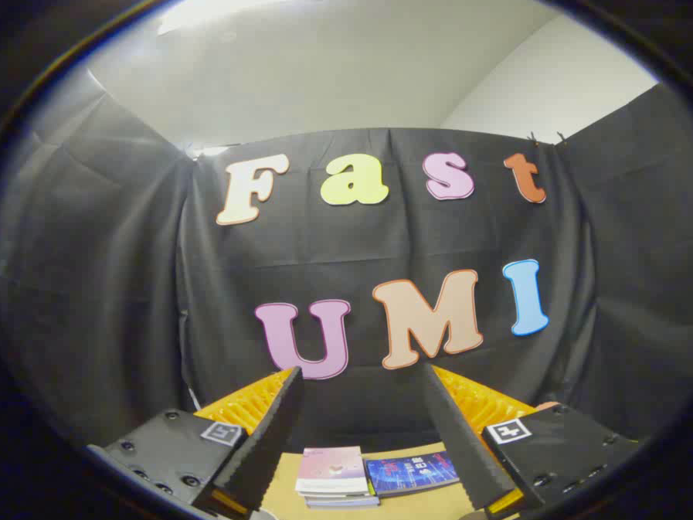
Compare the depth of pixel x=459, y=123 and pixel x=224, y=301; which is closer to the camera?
pixel x=224, y=301
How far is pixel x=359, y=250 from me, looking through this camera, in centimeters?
81.8
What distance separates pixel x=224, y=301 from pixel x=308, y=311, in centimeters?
29.5
